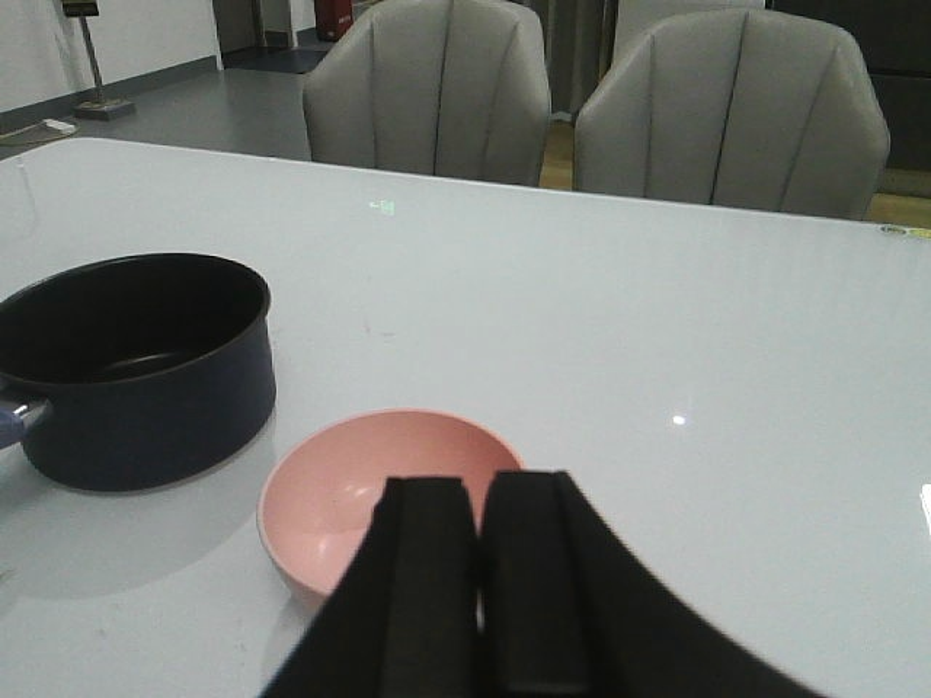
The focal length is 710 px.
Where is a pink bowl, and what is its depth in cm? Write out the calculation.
Pixel: (365, 496)
Opposite edges: (264, 543), (492, 433)
Size in pixels = √((492 − 264)² + (543 − 433)²) = 253 px
Real size ≈ 13.5 cm
Depth = focal length × real size ÷ size in pixels = 710 × 13.5 ÷ 253 = 37.9 cm
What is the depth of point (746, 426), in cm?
49.6
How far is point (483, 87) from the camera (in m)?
1.33
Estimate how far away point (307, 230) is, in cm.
78.7
